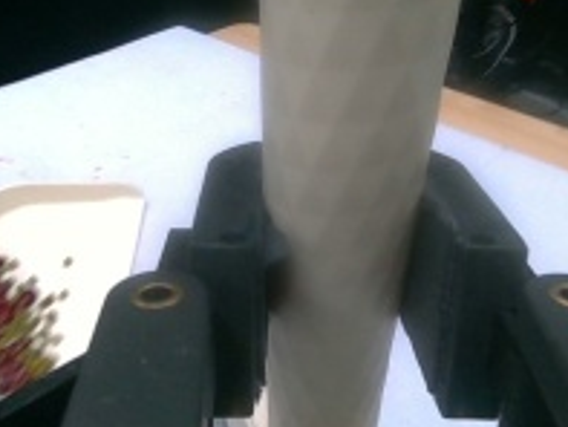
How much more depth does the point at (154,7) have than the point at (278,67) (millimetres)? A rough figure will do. My estimate is 1392 millimeters.
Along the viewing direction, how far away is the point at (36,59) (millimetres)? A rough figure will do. It's about 1256 millimeters away.
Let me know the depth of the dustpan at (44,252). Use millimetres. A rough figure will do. Its depth is about 381 millimeters.
